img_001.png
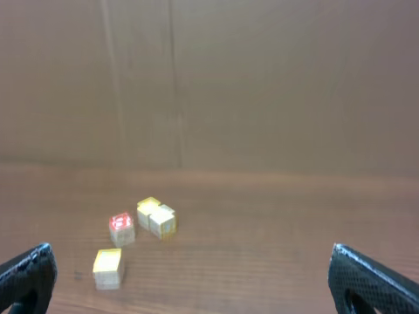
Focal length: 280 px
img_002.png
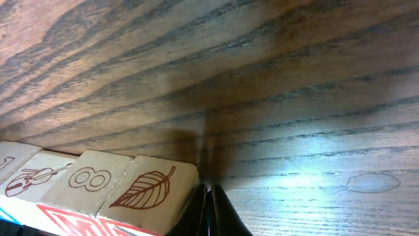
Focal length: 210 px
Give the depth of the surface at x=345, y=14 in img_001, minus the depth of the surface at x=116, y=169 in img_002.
41.8 centimetres
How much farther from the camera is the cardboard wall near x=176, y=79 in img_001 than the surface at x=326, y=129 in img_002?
53.3 centimetres
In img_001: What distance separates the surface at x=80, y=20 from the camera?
58.2 centimetres
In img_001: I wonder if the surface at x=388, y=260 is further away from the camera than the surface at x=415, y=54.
no
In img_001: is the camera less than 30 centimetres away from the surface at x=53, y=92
no
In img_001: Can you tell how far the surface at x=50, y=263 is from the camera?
8.9 centimetres
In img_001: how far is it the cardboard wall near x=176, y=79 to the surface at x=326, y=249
42.2 centimetres
